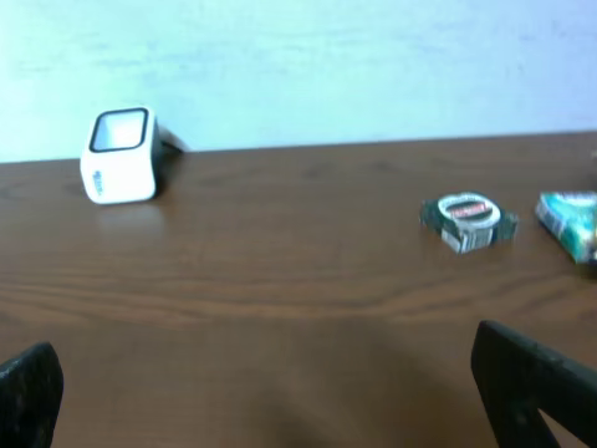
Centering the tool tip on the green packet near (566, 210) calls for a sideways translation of 284 mm to the right.
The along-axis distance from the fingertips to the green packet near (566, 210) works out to 269 mm.
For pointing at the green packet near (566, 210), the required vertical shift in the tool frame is down.
